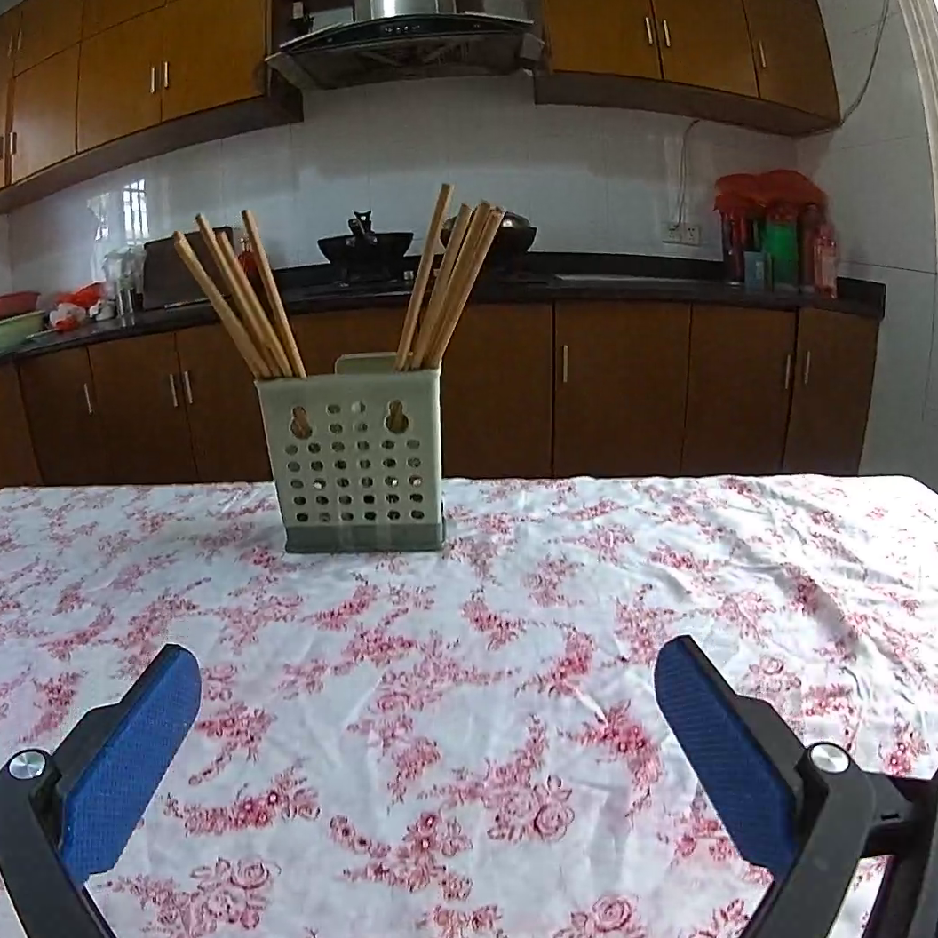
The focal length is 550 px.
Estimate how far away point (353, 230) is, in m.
1.454
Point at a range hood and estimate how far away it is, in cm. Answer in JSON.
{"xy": [408, 33], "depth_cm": 123.6}
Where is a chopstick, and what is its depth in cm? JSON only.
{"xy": [422, 282], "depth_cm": 32.2}
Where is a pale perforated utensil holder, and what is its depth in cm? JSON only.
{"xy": [353, 442], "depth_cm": 39.2}
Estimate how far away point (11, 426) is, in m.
1.592
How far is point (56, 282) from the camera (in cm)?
202.8
